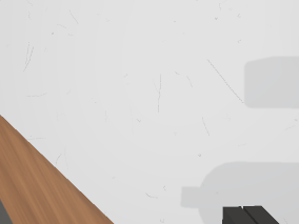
what depth is point column 44, row 44 at
(in m) Tell me briefly. Answer: Point column 44, row 44 is at a depth of 0.198 meters.
I'd like to know the distance between point column 1, row 187 and point column 167, row 221. (in m) Answer in a sentence. Answer: The distance separating point column 1, row 187 and point column 167, row 221 is roughly 0.108 meters.
depth of point column 211, row 113
(in m) Answer in a sentence. Answer: The distance between the camera and point column 211, row 113 comes out to 0.186 meters.
From where this photo was taken, how far away is point column 167, row 221 (m)? Answer in a sentence. Answer: Measured from the camera, point column 167, row 221 is 0.188 meters away.
